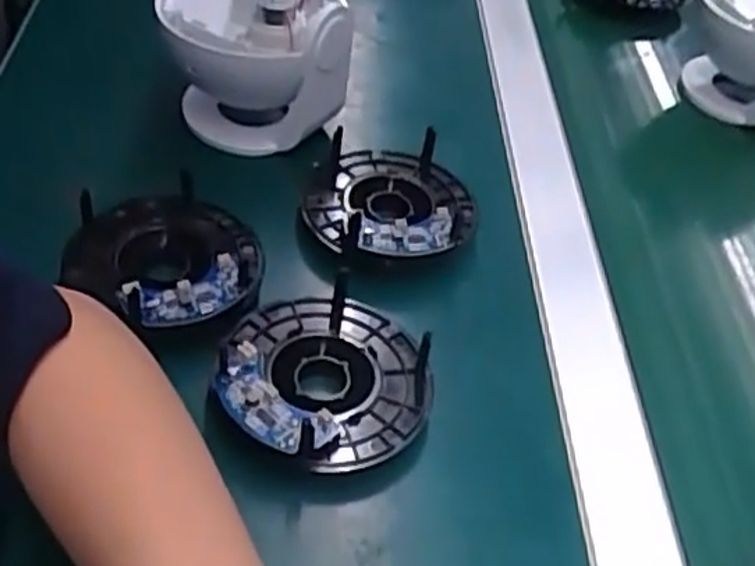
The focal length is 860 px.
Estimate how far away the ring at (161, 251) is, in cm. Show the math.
Edges: (61, 257), (264, 257)
True size ~ 10.9 cm
Size in pixels = 264 - 61 = 203 px
Depth = focal length * true size / size in pixels = 860 * 10.9 / 203 = 46.2 cm
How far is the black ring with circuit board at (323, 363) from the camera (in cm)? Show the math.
Edges: (212, 379), (433, 381)
True size ~ 10.7 cm
Size in pixels = sqrt((433 - 212)**2 + (381 - 379)**2) = 221 px
Depth = focal length * true size / size in pixels = 860 * 10.7 / 221 = 41.6 cm
